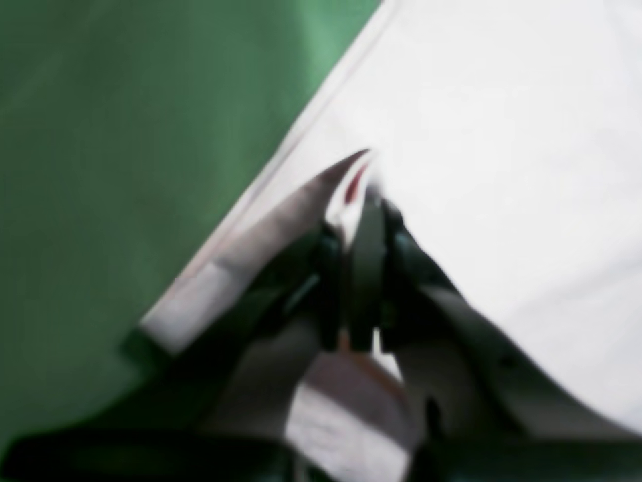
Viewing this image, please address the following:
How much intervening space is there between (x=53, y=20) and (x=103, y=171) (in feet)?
0.220

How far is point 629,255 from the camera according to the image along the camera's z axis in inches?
9.20

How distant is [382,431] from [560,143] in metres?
0.208

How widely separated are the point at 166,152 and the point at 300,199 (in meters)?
0.062

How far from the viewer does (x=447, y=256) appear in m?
0.196

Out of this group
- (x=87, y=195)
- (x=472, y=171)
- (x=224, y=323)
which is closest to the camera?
(x=224, y=323)

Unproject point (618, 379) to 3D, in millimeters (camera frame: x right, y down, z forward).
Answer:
(201, 94, 225)

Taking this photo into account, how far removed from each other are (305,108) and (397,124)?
5.1cm

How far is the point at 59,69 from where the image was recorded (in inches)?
6.28

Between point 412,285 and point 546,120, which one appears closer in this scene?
point 412,285

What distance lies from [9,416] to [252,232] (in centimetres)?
11.3

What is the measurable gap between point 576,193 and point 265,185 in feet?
0.659

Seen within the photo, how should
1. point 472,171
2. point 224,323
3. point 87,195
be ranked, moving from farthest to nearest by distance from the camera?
point 472,171 → point 87,195 → point 224,323

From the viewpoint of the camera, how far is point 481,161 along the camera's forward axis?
0.682 feet

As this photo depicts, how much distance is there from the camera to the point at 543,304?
0.693 feet

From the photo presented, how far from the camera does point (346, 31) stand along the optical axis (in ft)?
0.638

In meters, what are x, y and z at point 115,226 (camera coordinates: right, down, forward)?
(-0.085, -0.006, 0.159)

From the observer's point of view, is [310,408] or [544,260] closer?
[310,408]

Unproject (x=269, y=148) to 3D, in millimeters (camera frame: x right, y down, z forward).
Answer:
(-24, -44, 177)

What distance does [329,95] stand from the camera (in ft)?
0.616

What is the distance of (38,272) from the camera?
0.494 feet

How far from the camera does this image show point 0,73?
154 mm

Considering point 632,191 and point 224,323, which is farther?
point 632,191
